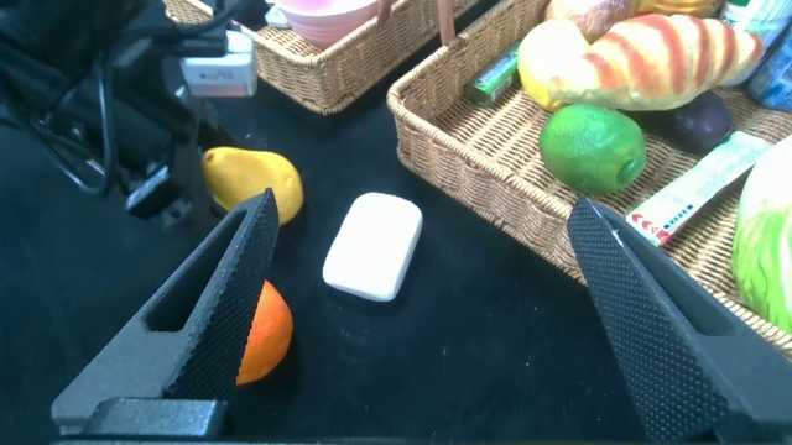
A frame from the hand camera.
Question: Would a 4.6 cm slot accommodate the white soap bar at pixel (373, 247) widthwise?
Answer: No

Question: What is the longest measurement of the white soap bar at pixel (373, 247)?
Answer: 9 cm

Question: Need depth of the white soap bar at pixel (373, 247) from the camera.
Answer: 31 cm

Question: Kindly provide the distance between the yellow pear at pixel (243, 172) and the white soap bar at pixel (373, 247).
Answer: 12 cm

